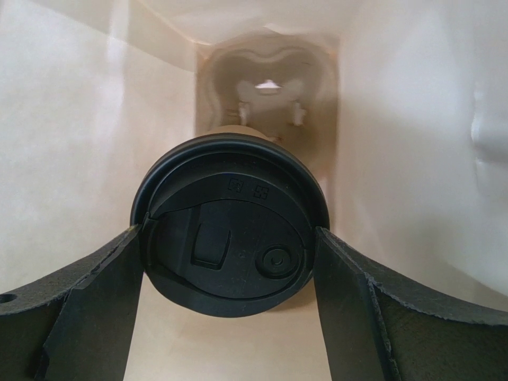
Q1. How far is the black lid located at <230, 210> from where the picture was taken in millimeters? Digits only.
A1. 134

Q2. How wide should I open the fingers to get around the black lid located at <230, 210> in millimeters? Digits only.
A2. 77

